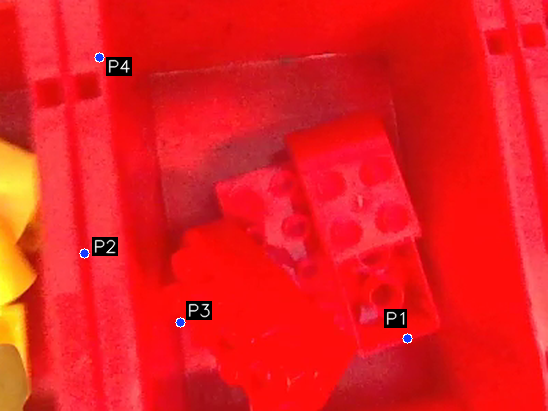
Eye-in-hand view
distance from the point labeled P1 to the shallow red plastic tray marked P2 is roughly 11.9 cm
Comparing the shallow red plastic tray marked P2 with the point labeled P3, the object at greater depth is the point labeled P3.
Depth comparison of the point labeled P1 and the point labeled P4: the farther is the point labeled P1.
